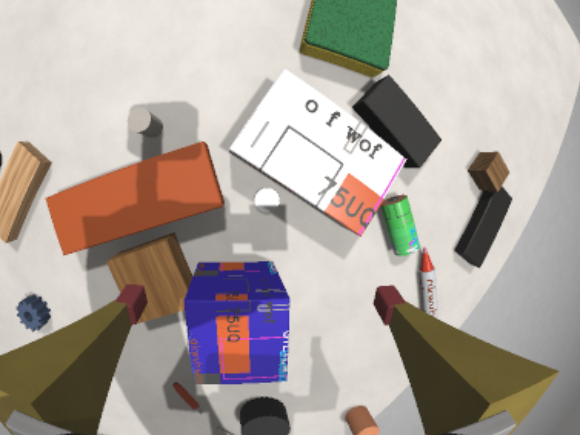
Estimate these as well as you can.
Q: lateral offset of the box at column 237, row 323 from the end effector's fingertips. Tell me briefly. Something like 0.6 inches left.
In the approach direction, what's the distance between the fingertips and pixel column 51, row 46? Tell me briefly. About 6.0 inches.
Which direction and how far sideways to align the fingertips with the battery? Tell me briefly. For the battery: 4.7 inches right.
